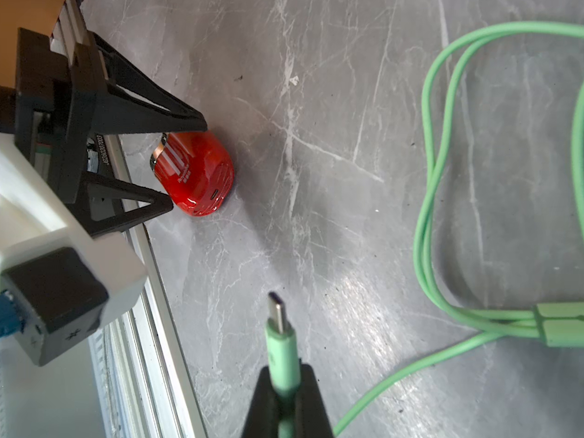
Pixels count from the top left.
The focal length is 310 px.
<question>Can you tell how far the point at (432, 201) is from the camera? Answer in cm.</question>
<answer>About 14.3 cm from the camera.</answer>
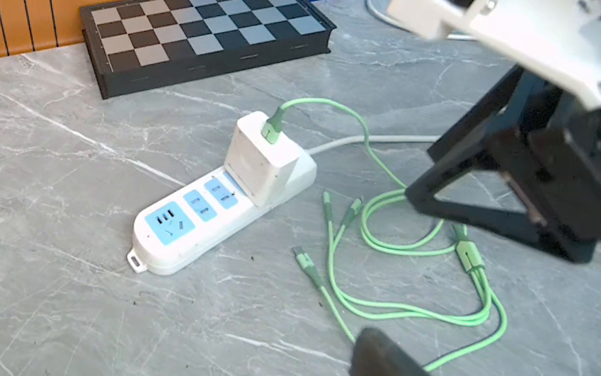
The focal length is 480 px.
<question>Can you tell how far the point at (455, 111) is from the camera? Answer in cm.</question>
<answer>About 63.4 cm from the camera.</answer>
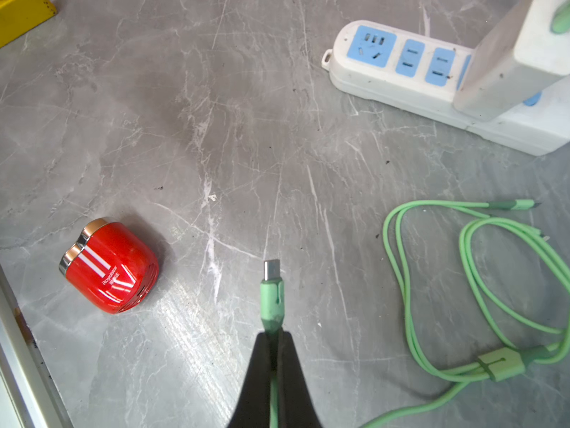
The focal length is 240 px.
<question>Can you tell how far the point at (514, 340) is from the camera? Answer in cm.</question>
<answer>About 18.1 cm from the camera.</answer>
